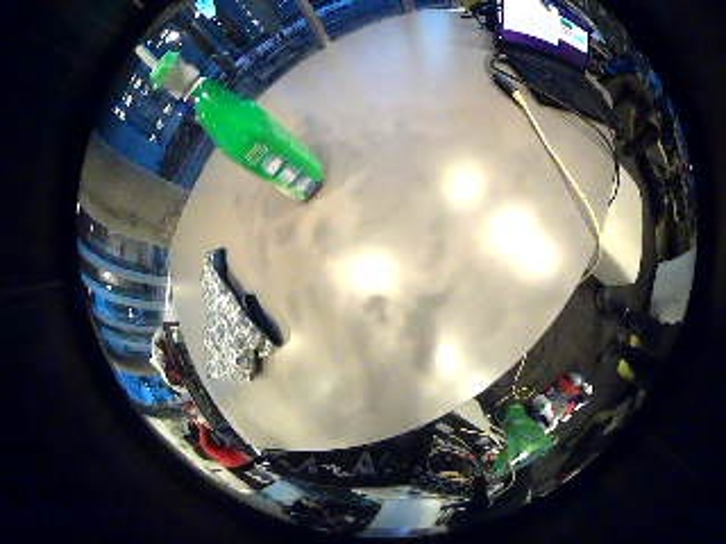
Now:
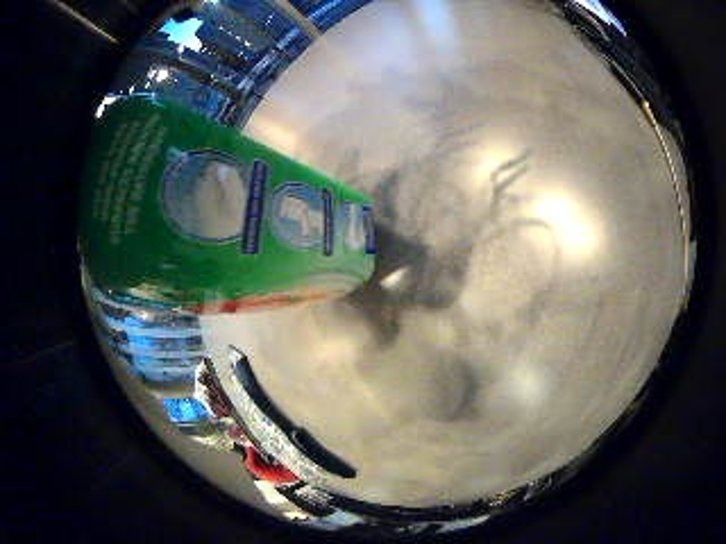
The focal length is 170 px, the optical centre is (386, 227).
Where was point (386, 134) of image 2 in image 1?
[342, 116]
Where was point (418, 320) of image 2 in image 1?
[337, 174]
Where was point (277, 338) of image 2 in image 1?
[262, 211]
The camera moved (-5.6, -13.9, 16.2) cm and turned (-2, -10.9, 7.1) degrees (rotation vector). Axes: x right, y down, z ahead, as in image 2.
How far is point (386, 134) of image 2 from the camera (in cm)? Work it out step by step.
In image 1: (342, 116)
Lens distortion: too large to triangulate
Estimated depth ≈ 12.5 cm
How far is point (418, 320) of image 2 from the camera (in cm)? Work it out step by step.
In image 1: (337, 174)
Lens distortion: too large to triangulate
Estimated depth ≈ 9.2 cm
